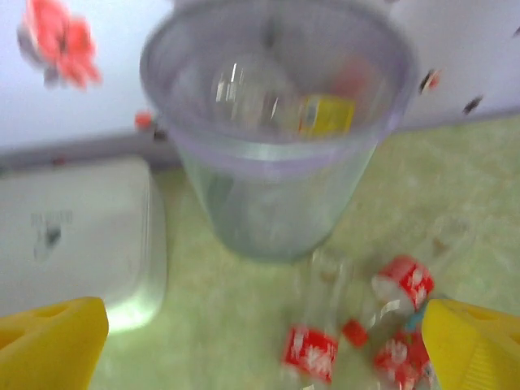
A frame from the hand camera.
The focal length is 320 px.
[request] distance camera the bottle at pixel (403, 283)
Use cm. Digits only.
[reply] 39.5
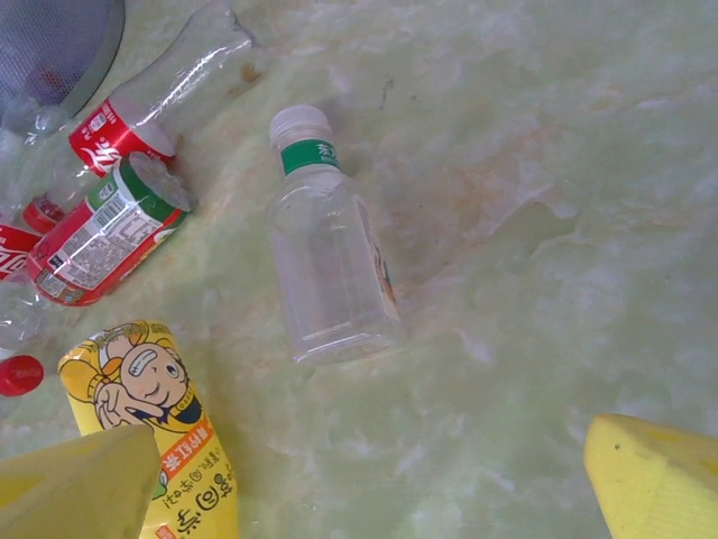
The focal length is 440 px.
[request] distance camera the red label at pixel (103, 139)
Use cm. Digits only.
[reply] 32.5
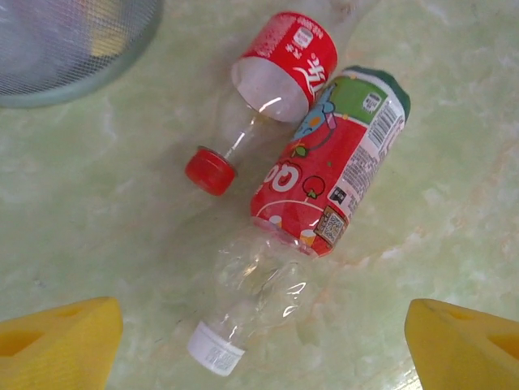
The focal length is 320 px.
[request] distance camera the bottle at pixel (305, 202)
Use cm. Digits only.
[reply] 17.8
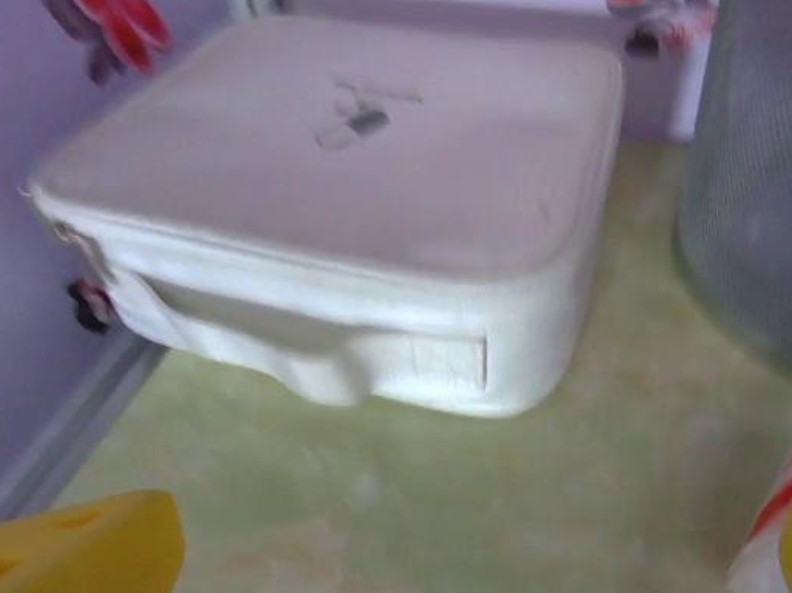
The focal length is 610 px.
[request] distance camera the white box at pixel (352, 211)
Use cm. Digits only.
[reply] 25.4
